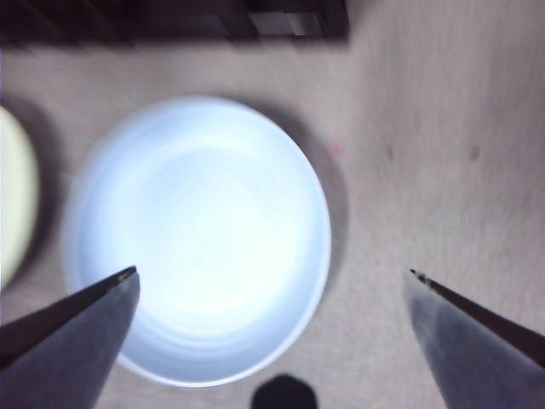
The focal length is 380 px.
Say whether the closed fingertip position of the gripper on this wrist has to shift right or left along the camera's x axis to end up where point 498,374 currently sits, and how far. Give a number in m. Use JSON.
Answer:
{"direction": "right", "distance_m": 0.051}

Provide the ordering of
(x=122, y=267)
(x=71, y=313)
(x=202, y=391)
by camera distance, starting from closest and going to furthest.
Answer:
(x=71, y=313)
(x=202, y=391)
(x=122, y=267)

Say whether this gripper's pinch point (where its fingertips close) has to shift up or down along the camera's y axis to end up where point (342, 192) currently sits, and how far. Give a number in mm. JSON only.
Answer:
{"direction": "up", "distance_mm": 34}

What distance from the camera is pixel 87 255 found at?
0.320 meters

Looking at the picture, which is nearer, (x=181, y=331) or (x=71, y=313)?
(x=71, y=313)

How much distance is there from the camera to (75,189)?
33.0cm

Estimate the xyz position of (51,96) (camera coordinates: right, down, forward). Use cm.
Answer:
(-20.5, -9.6, 34.8)

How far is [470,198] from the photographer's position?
0.252 metres

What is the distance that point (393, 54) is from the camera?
27.5 centimetres

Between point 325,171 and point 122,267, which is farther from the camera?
point 122,267

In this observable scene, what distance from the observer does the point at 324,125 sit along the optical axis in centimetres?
28.2

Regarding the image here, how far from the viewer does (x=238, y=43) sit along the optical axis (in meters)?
0.305

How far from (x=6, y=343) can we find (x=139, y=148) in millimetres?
258

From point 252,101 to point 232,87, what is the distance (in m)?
0.022

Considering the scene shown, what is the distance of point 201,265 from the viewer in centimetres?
29.4

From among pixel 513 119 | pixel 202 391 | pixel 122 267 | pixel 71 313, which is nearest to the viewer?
pixel 71 313

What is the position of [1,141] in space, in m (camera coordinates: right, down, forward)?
(-0.257, -0.058, 0.356)

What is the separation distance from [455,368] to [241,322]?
19.9cm

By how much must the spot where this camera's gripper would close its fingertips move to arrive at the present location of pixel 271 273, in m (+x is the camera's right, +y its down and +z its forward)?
(-0.006, 0.026, 0.147)

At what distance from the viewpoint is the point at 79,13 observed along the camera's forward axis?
0.312 metres

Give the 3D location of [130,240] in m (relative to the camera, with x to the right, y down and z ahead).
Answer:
(-0.120, 0.030, 0.311)

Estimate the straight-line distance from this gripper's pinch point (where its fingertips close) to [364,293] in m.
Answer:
0.147

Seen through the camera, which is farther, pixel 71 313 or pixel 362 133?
pixel 362 133

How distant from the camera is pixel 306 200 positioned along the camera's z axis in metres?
0.280

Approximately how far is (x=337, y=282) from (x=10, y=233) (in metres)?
0.290

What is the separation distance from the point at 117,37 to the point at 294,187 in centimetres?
19.1

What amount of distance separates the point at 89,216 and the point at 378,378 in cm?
25.7
